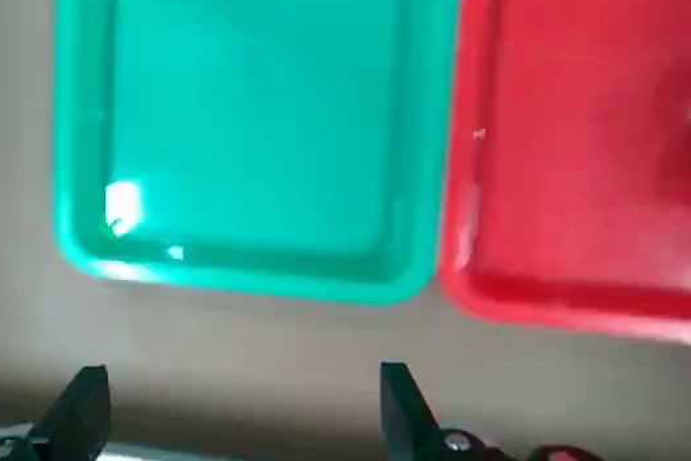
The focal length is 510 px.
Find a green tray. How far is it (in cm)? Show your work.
Position in the image: (255, 35)
Opposite edges: (56, 84), (448, 92)
Apparent size = √((448 - 56)² + (92 - 84)²) = 392 px
Physical size ≈ 26.0 cm
Distance from the camera = focal length · physical size / apparent size = 510 · 26.0 / 392 = 33.8 cm
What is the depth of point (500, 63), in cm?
32.5
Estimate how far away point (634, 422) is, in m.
0.333
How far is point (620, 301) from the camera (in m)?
0.309
